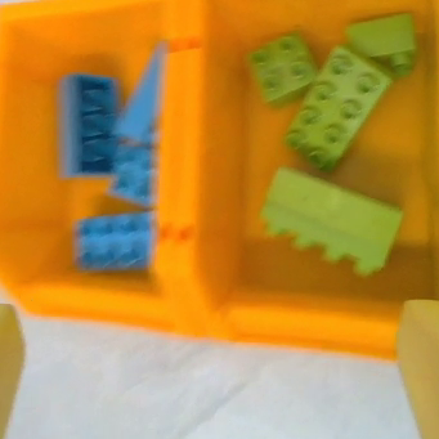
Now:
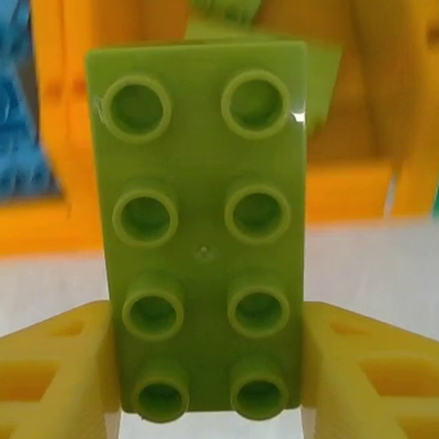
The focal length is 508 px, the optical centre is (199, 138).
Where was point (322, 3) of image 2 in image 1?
[402, 151]
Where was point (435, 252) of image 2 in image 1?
out of view
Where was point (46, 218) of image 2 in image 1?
[152, 307]
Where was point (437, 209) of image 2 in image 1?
out of view
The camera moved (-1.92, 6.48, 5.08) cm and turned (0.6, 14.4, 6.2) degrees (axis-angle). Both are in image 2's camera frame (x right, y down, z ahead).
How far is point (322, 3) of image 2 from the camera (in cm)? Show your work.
Same point in image 1: (402, 151)
Lens distortion: small
Corrected for the turn = (402, 151) rotated by (-0.6, -14.4, -6.2) degrees = (266, 141)
Parallax in y = 141 − 3 = 138 px
Pixels from centre = 141 − 138 = 3 px
Depth = (focal length × move down − pixels from centre × move ahead) ÷ parallax = (508 × 6.48 − 3 × 5.08) ÷ 138 = (3291.84 − 15.24) ÷ 138 = 3276.6 ÷ 138 = 23.7 cm
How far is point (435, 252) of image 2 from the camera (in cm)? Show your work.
Same point in image 1: out of view, so can't triangulate
Estimated depth ≈ 21.7 cm
